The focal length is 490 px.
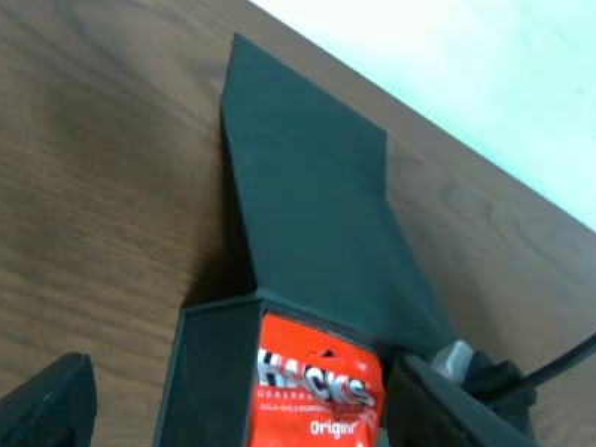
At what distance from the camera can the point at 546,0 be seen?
473 millimetres

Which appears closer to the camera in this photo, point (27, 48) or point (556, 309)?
point (27, 48)

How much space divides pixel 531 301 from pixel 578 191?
22.5cm

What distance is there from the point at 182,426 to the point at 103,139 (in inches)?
7.24

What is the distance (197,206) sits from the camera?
0.34 meters

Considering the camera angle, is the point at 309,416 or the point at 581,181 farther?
the point at 581,181

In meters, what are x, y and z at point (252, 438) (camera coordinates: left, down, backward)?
(0.024, 0.109, -0.247)

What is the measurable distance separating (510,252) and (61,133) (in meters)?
0.58

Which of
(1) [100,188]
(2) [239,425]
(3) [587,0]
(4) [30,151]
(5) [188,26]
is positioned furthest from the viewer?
(3) [587,0]

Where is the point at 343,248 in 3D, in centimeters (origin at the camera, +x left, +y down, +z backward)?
(-3.1, 1.7, -35.8)

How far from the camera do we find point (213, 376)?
26.9 centimetres

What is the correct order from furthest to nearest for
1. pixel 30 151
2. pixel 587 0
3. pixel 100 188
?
pixel 587 0
pixel 100 188
pixel 30 151

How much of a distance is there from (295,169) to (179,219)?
109mm

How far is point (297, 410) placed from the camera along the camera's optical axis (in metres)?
0.27

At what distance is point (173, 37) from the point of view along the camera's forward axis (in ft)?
1.19

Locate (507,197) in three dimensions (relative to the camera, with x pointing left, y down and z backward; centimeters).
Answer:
(-28.5, -3.7, -70.6)

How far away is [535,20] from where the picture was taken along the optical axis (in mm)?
494

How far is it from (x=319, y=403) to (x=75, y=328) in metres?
0.14

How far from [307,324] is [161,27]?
0.807 ft

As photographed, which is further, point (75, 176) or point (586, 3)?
point (586, 3)

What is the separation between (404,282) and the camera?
0.39 metres

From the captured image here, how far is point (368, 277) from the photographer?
1.168 feet

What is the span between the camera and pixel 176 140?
13.48 inches
